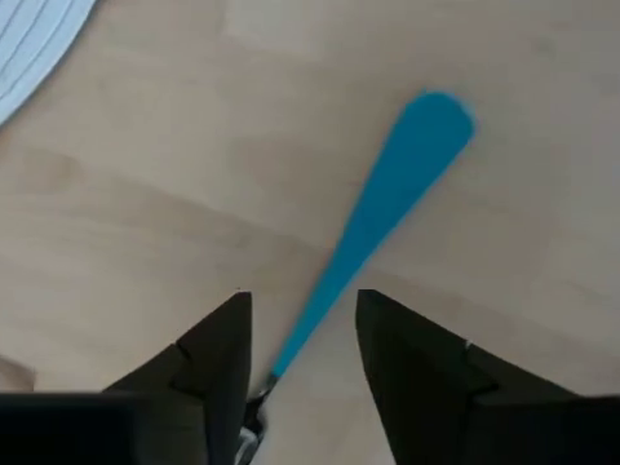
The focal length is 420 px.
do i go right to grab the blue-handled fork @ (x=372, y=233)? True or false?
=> true
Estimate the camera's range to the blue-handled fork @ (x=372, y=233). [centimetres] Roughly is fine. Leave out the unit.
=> 12
